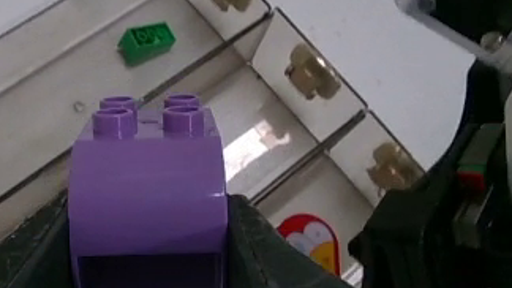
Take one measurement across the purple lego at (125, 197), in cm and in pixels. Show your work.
True size ≈ 3.2 cm
Edges: (68, 199), (224, 195)
Size in the image = sqrt((224 - 68)^2 + (199 - 195)^2) = 156 px
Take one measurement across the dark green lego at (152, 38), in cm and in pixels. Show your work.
True size ≈ 3.6 cm
Edges: (121, 51), (171, 31)
Size in the image = sqrt((171 - 121)^2 + (51 - 31)^2) = 54 px
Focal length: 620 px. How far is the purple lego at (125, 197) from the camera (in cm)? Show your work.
Depth = focal length * true size / size in the image = 620 * 3.2 / 156 = 12.7 cm
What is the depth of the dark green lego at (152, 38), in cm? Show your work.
Depth = focal length * true size / size in the image = 620 * 3.6 / 54 = 41.3 cm
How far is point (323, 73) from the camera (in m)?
0.368
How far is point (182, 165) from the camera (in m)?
0.129
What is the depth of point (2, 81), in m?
0.396
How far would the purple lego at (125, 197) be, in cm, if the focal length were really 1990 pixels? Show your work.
Depth = focal length * true size / size in the image = 1990 * 3.2 / 156 = 40.8 cm
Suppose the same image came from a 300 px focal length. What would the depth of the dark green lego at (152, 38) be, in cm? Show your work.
Depth = focal length * true size / size in the image = 300 * 3.6 / 54 = 20.0 cm
